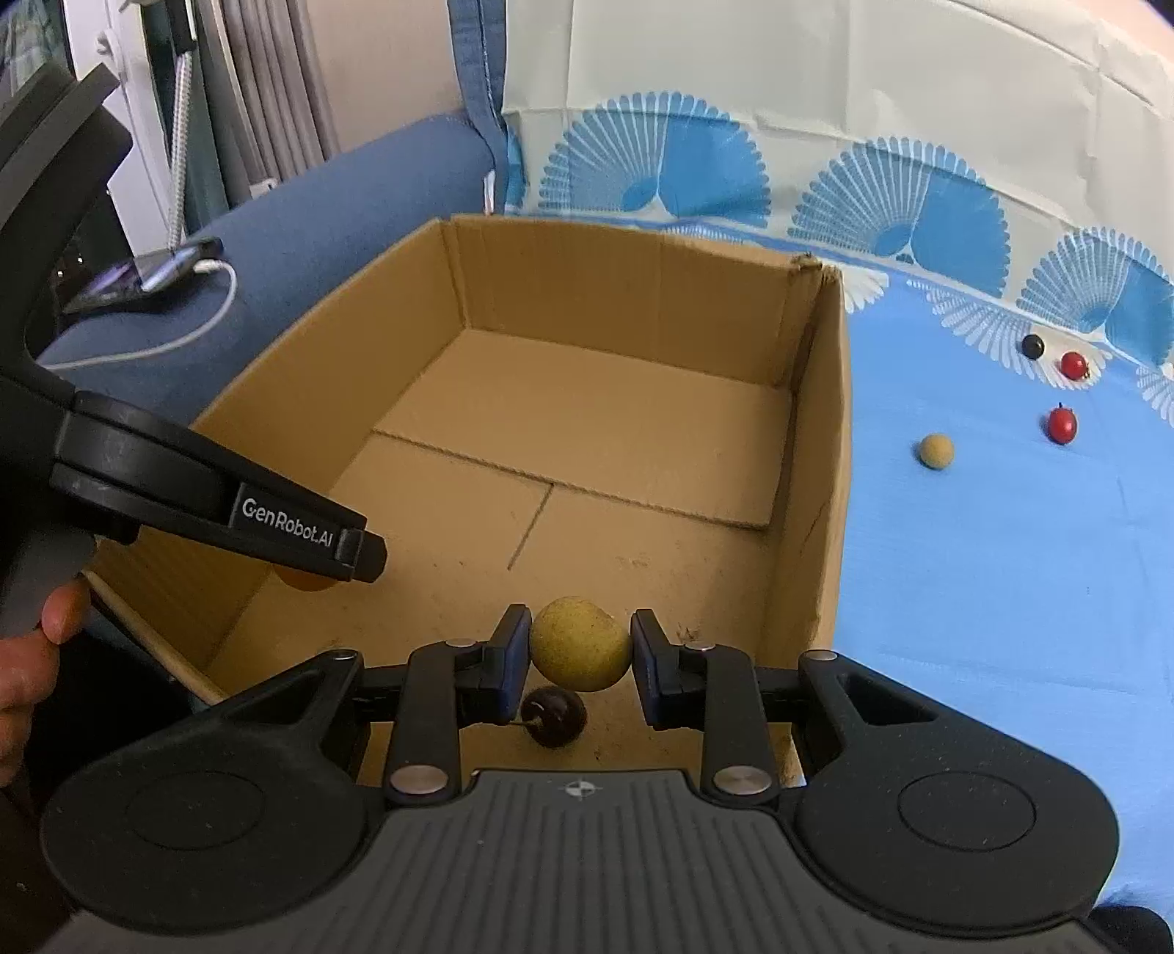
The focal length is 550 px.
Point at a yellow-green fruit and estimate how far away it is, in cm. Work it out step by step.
Pixel: (580, 647)
Edge pixels: (552, 682), (605, 612)
Size in the image = √((605 − 552)² + (682 − 612)²) = 88 px
Actual size ≈ 2.1 cm
Distance from the camera = focal length × actual size ÷ size in the image = 550 × 2.1 ÷ 88 = 13.1 cm
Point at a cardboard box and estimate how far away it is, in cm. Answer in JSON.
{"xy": [605, 415], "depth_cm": 35.9}
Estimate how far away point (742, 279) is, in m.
0.317
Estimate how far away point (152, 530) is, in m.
0.203
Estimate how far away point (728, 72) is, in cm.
45.0
